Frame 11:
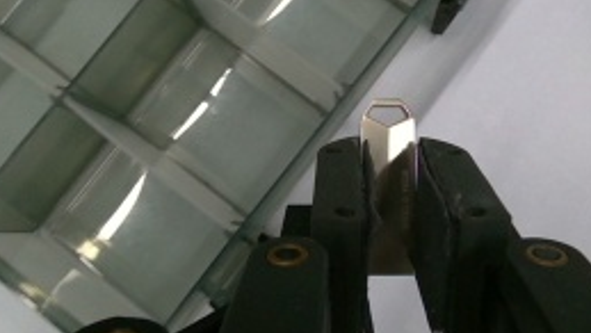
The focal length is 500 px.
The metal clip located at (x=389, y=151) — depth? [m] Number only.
0.099
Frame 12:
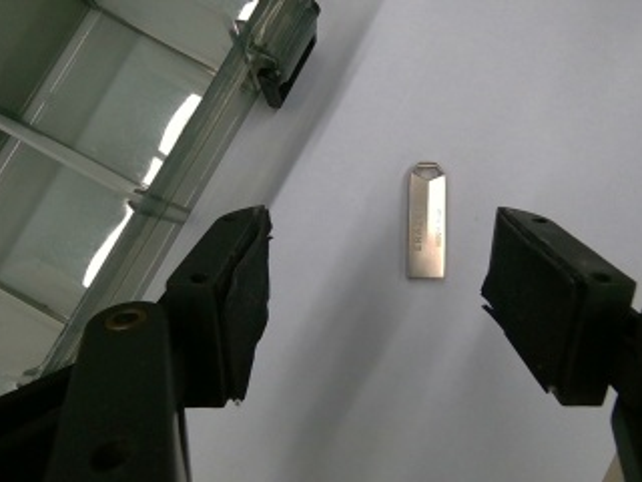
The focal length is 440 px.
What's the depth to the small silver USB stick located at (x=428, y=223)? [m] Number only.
0.145
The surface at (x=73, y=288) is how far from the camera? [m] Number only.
0.147
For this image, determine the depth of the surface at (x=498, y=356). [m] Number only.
0.144
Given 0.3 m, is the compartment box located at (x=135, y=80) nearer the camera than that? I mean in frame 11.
yes
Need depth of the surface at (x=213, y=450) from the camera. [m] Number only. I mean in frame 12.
0.144
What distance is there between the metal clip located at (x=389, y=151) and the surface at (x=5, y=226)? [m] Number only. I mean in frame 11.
0.129
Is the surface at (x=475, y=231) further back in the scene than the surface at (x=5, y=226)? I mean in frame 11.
no
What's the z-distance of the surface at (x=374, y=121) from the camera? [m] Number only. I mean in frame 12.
0.149
